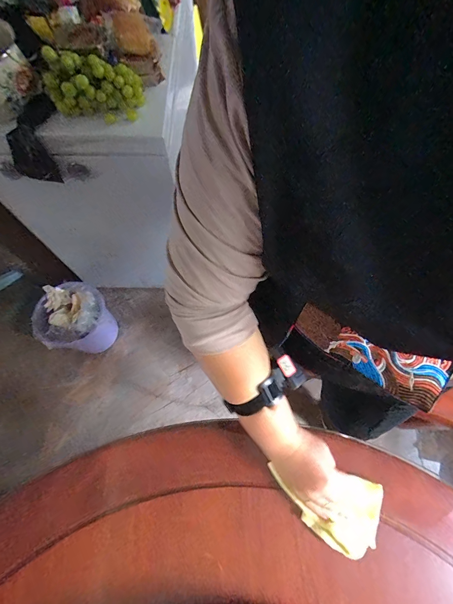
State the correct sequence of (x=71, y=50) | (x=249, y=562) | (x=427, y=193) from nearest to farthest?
(x=427, y=193) < (x=249, y=562) < (x=71, y=50)

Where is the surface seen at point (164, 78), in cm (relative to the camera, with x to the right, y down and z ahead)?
(-14.7, -53.4, 71.1)

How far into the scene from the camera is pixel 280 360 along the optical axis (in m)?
0.420

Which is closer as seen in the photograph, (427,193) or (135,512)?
(427,193)

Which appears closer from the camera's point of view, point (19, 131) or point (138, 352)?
point (19, 131)

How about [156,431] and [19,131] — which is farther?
[19,131]

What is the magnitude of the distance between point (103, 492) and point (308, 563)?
1.009ft

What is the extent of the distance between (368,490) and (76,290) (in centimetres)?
106.5

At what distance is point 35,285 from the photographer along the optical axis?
50.69 inches

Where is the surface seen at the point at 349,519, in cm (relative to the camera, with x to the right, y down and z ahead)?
(17.2, 30.2, 41.4)

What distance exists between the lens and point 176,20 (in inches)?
32.86

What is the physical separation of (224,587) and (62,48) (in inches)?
38.80

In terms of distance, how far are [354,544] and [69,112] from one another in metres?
0.916

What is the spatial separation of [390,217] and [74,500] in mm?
547

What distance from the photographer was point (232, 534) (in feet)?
1.407

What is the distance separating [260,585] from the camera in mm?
406

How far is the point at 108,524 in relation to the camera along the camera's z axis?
42.8 centimetres

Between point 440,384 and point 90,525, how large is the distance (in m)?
0.489

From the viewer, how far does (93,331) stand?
1.078 m

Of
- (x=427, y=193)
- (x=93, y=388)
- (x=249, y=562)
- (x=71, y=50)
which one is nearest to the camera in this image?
(x=427, y=193)

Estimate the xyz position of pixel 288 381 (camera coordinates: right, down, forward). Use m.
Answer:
(0.087, 0.112, 0.420)

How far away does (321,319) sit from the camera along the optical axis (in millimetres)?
339

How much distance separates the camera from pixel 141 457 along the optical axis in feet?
1.508
